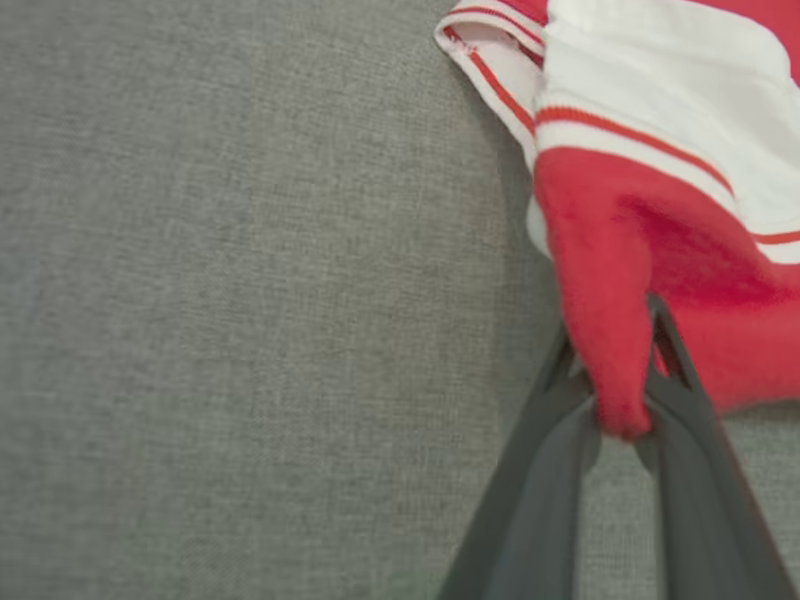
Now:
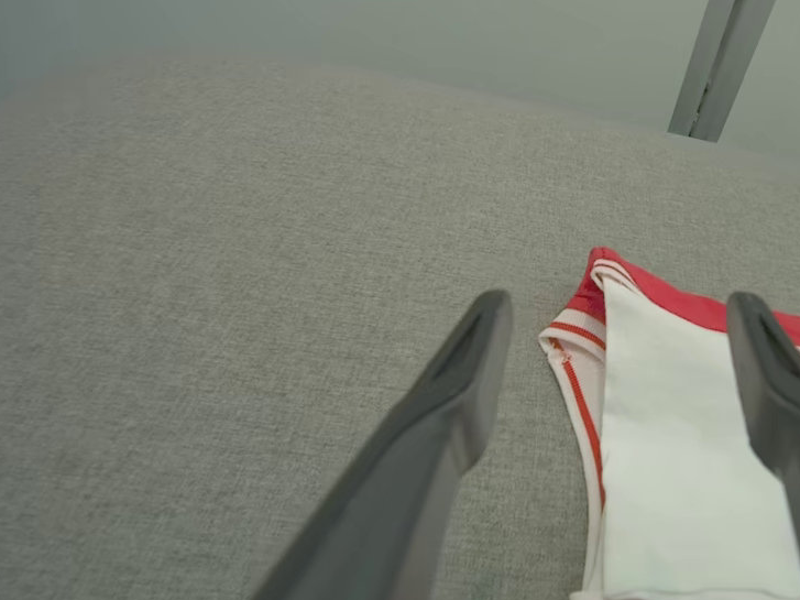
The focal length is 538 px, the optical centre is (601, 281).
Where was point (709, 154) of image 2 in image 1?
out of view
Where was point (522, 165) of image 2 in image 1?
out of view
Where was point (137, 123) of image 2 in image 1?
out of view
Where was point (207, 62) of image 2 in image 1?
out of view
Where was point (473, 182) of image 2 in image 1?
out of view
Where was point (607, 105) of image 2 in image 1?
out of view
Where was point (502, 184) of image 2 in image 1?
out of view
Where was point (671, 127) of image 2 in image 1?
out of view
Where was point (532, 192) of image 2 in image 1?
out of view
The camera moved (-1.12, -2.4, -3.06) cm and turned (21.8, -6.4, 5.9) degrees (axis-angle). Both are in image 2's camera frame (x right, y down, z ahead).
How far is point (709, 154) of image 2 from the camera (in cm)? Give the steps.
Same point in image 1: out of view, so can't triangulate
Depth by eye ≈ 41.6 cm
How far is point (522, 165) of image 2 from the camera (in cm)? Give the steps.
Same point in image 1: out of view, so can't triangulate
Depth by eye ≈ 33.1 cm
